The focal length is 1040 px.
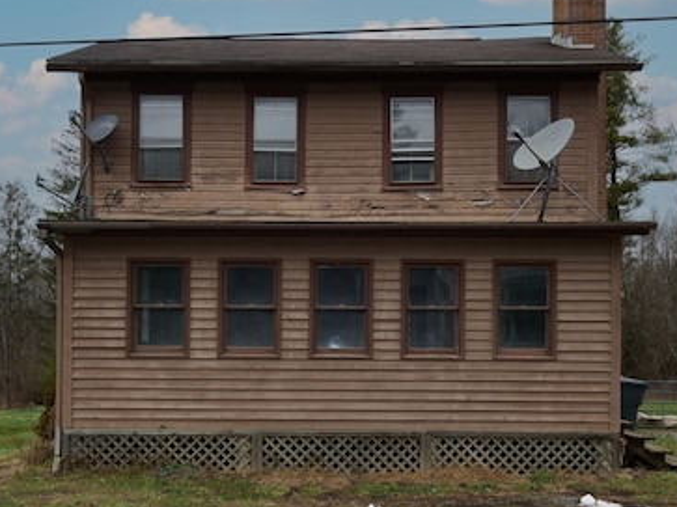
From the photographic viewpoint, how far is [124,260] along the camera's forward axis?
14565 mm

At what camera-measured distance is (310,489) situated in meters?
13.4

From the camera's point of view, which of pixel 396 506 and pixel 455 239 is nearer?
pixel 396 506

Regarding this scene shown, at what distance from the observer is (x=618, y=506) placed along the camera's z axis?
12.2 metres

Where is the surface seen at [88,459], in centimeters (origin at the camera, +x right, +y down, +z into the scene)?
(-351, 289, 1450)

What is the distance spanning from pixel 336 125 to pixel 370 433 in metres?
4.38

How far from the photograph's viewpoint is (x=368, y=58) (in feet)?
48.0

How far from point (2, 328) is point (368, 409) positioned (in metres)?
34.6

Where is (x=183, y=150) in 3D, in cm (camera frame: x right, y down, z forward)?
(-222, -148, 1476)

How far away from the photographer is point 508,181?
14.8 m

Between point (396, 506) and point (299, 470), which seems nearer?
point (396, 506)

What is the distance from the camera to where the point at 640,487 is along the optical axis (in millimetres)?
13488

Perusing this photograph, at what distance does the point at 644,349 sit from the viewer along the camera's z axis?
45.4 m

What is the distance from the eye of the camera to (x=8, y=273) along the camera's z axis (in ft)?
153

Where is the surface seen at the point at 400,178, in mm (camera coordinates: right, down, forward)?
(876, -1080, 14811)

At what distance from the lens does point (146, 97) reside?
48.5 feet

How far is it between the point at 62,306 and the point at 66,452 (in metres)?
2.04

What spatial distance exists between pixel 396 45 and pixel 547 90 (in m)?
2.87

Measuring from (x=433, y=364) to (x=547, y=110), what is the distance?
13.0 feet

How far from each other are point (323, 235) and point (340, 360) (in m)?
1.78
